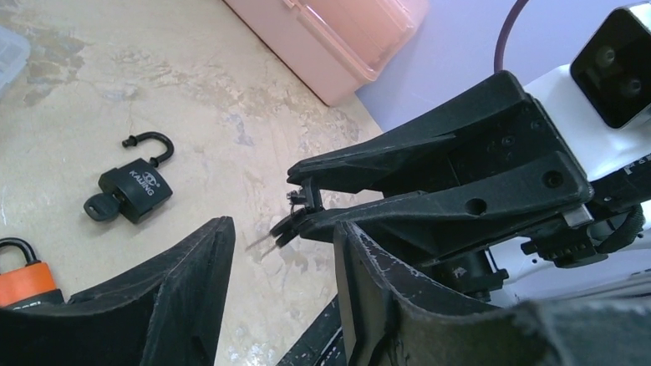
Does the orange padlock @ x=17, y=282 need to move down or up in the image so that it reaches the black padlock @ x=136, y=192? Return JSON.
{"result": "up"}
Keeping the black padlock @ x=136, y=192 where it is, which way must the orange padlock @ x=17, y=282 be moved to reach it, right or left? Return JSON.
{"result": "right"}
